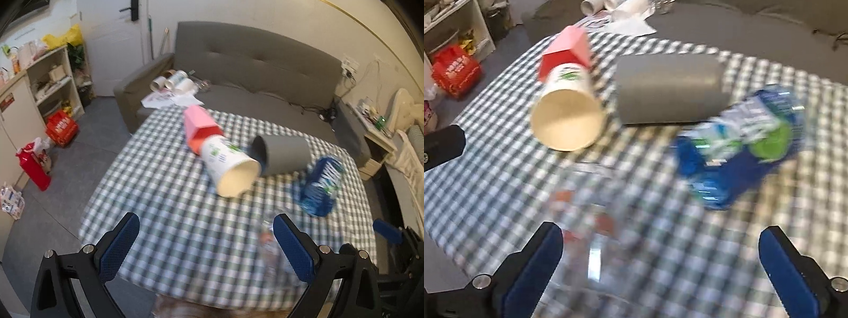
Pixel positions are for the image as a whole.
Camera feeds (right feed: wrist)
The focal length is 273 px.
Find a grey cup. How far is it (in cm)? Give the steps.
Location: (668, 92)
Edge pixels: (615, 90), (723, 87)
Apparent span = sqrt((723 - 615)^2 + (90 - 87)^2) = 108 px
Real span: about 9.7 cm
Depth = focal length * real span / apparent span = 273 * 9.7 / 108 = 24.5 cm
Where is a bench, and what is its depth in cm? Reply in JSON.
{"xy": [779, 28], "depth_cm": 82.3}
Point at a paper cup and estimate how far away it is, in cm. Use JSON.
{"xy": [569, 109], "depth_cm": 24.9}
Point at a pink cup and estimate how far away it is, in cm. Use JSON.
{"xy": [567, 50], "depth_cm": 28.6}
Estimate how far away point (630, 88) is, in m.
0.237
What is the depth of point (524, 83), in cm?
35.2
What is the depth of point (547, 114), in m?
0.241
